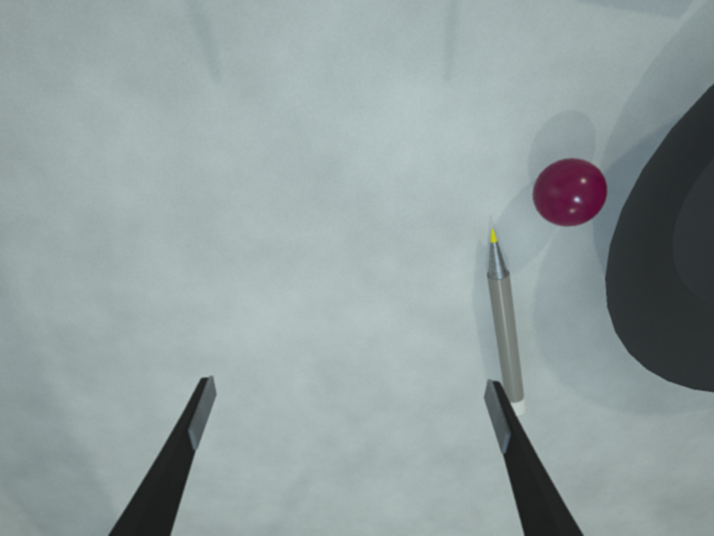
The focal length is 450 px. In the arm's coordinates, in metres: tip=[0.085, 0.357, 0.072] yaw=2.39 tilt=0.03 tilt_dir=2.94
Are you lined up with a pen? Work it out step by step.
Pen: at (505, 327)
Going straight down, the gripper lands at: (348, 248)
Gap right in the image: about 0.077 m
Gap up in the image: about -0.037 m
Image right, in the arm's axes = (cos(yaw), sin(yaw)) = (cos(2.39), sin(2.39)) = (-0.731, 0.683)
Image up, in the arm's axes = (-sin(yaw), cos(yaw)) = (-0.683, -0.731)
Move = gap right * image right + gap up * image up = 0.077 * (-0.731, 0.683) + (-0.037) * (-0.683, -0.731) = (-0.031, 0.080) m
Goal = tip + move = (0.085, 0.357) + (-0.031, 0.080) = (0.054, 0.437) m
Distance to move = sqrt((-0.031)^2 + 0.080^2) = 0.086 m
Lined up (within 0.02 m)? 0.086 >= 0.02, so no
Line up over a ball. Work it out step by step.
Ball: at (569, 192)
Going straight down, the gripper lands at: (348, 248)
Gap right in the image: about 0.083 m
Gap up in the image: about 0.038 m
Image right, in the arm's axes = (cos(yaw), sin(yaw)) = (cos(2.39), sin(2.39)) = (-0.731, 0.683)
Image up, in the arm's axes = (-sin(yaw), cos(yaw)) = (-0.683, -0.731)
Move = gap right * image right + gap up * image up = 0.083 * (-0.731, 0.683) + 0.038 * (-0.683, -0.731) = (-0.087, 0.029) m
Goal = tip + move = (0.085, 0.357) + (-0.087, 0.029) = (-0.002, 0.386) m
Distance to move = sqrt((-0.087)^2 + 0.029^2) = 0.092 m
Lined up before the move (within 0.02 m)? 0.092 >= 0.02, so no
